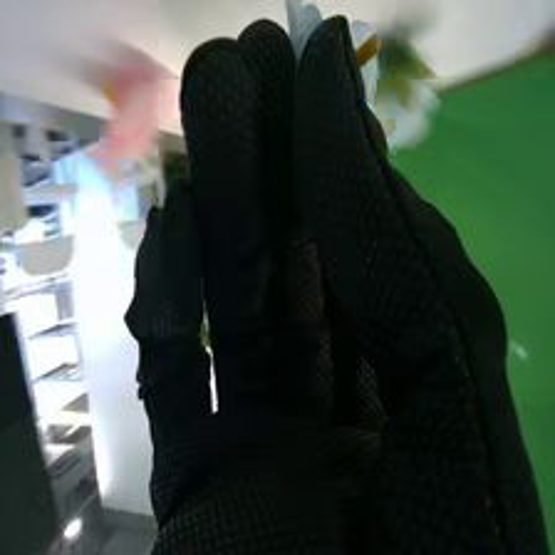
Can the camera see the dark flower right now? No.
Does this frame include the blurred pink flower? Yes.
